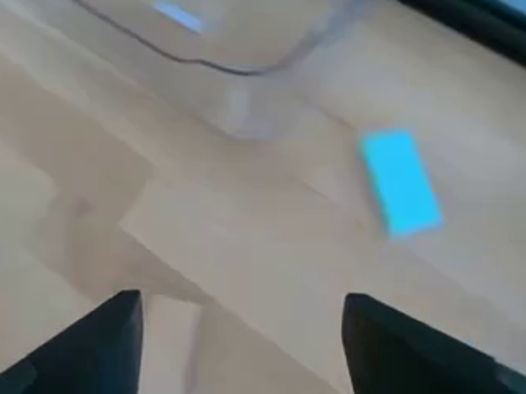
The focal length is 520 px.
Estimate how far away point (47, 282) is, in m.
0.341
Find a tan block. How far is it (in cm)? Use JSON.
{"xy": [170, 314], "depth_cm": 32.4}
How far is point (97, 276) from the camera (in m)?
0.339
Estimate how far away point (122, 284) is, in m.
0.336
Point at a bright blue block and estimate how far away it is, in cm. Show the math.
Location: (412, 215)
Opposite edges: (384, 134), (417, 231)
Apparent size = √((417 − 384)² + (231 − 134)²) = 102 px
Actual size ≈ 6.6 cm
Distance from the camera = focal length × actual size ÷ apparent size = 520 × 6.6 ÷ 102 = 33.6 cm
